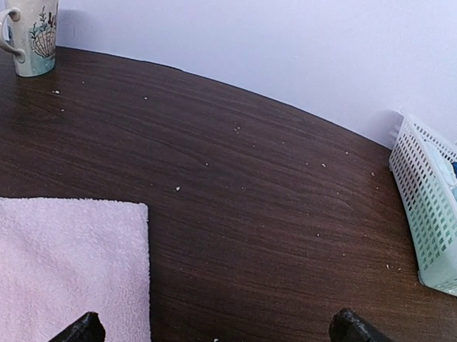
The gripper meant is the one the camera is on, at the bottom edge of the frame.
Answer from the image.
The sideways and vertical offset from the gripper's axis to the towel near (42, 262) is 5.3 in to the left and 1.4 in down.
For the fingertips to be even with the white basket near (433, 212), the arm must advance 6.4 in.
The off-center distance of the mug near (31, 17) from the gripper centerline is 10.7 in to the left.
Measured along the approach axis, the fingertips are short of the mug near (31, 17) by 11.4 in.
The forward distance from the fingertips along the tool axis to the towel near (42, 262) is 2.8 in.
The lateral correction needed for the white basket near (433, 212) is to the right.
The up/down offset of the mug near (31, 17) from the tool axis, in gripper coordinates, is 8.1 in up.
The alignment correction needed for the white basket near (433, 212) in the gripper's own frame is 10.9 in to the right and 1.8 in down.
